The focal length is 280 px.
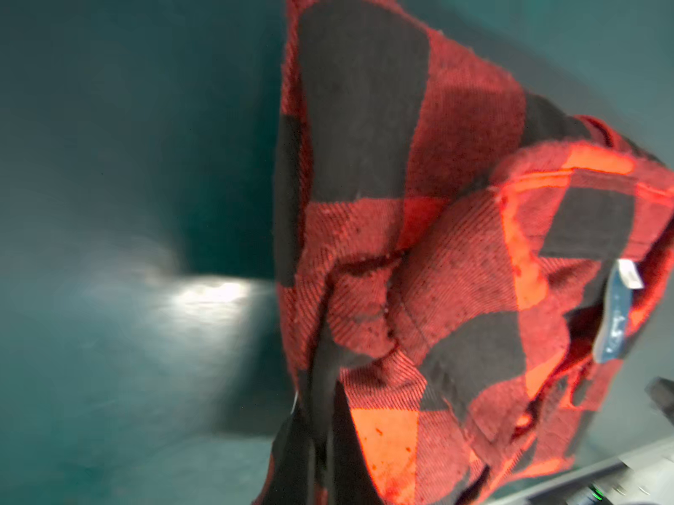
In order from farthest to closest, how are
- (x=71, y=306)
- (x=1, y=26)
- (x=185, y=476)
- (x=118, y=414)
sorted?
(x=185, y=476)
(x=118, y=414)
(x=71, y=306)
(x=1, y=26)

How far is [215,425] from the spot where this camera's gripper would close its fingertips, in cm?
7.3

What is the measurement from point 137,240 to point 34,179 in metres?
0.029

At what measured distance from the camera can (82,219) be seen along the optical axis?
8.2 cm

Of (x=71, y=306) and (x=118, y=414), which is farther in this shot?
(x=118, y=414)

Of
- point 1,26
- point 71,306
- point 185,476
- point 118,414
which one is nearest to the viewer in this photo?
point 1,26

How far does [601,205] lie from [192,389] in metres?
0.173

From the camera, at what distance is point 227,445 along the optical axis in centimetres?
14.4

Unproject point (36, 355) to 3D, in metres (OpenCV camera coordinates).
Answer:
(-0.106, 0.034, 0.093)

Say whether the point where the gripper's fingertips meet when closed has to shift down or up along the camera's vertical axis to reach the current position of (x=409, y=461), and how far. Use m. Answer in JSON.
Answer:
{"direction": "down", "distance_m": 0.026}

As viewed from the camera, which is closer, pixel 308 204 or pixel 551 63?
pixel 308 204

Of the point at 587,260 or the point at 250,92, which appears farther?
the point at 587,260

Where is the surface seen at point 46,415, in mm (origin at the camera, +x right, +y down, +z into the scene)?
(-112, 59, 103)

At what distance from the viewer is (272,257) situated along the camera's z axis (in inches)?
4.37

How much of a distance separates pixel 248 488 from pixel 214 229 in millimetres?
153

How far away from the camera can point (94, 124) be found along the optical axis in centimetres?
7.4

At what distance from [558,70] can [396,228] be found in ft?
0.356

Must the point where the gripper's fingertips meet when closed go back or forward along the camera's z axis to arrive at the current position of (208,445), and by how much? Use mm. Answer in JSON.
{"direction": "forward", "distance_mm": 45}

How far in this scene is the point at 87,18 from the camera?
0.065 meters

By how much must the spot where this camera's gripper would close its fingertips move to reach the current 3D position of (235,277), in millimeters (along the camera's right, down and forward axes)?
(-32, -40, 13)

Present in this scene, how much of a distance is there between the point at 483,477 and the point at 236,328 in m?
0.137

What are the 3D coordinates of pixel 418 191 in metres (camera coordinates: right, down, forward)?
(0.023, -0.016, 0.082)

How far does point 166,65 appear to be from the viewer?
2.95 inches

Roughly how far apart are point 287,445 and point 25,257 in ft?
0.309

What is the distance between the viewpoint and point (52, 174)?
0.246 ft

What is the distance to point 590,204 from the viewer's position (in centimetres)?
10.2

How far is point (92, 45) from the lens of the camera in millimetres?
68
